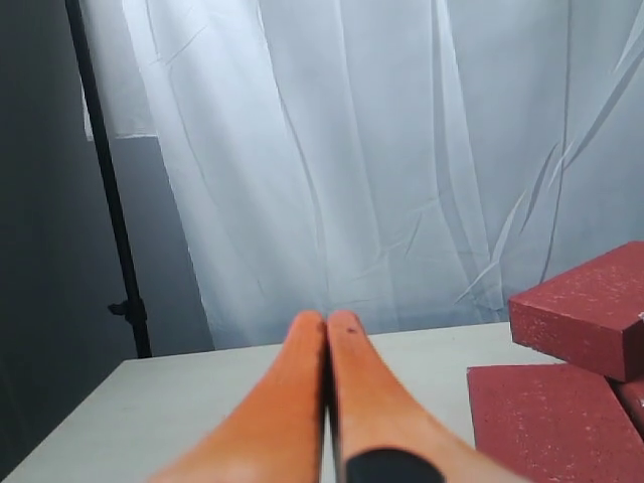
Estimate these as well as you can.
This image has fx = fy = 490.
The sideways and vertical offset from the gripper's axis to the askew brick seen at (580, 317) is 239 mm to the right and 176 mm down.
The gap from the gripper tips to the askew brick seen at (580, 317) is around 423 mm.
